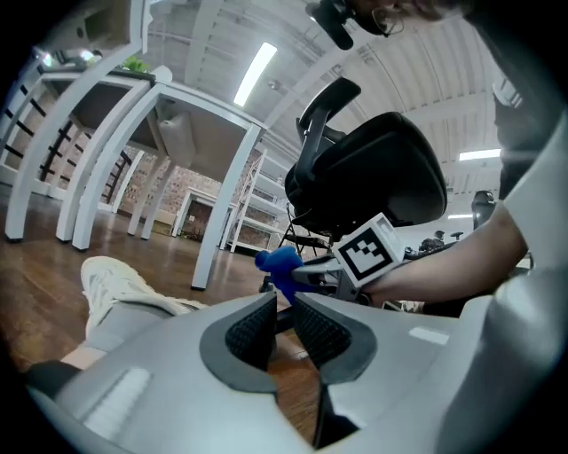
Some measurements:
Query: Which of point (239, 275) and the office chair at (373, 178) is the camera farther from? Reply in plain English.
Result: Of point (239, 275) and the office chair at (373, 178), the one with the larger depth is point (239, 275).
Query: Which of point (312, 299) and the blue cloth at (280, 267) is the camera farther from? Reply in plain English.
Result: Of point (312, 299) and the blue cloth at (280, 267), the one with the larger depth is the blue cloth at (280, 267).
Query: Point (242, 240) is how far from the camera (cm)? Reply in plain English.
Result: Point (242, 240) sits 273.9 centimeters from the camera.
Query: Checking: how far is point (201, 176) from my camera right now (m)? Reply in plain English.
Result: Point (201, 176) lies at roughly 2.334 meters from the camera.
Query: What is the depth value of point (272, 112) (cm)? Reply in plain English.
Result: The depth of point (272, 112) is 240.1 centimeters.
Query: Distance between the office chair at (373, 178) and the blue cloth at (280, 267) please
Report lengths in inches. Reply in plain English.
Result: From the office chair at (373, 178) to the blue cloth at (280, 267) it is 11.4 inches.
